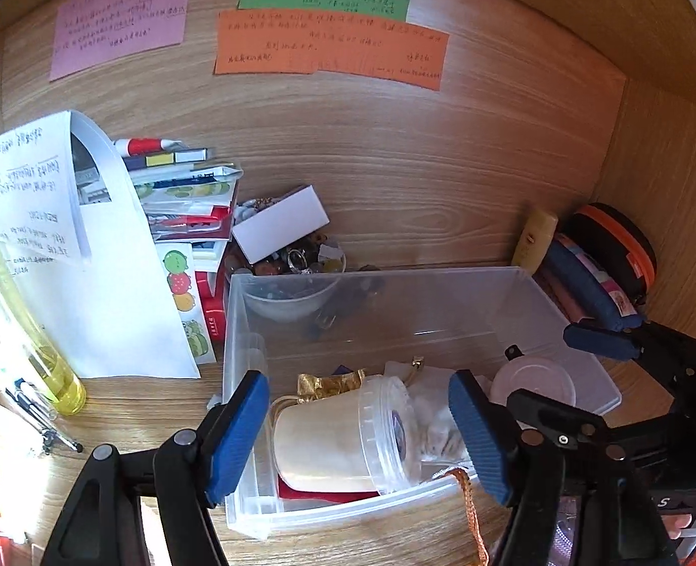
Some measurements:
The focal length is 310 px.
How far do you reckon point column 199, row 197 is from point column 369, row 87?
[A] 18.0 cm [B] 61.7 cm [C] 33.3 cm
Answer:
A
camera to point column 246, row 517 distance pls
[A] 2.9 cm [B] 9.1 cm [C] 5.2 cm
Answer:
B
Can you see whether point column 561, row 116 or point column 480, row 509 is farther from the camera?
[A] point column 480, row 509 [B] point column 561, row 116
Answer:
B
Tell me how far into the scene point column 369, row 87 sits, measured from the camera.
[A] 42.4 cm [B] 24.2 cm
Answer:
B
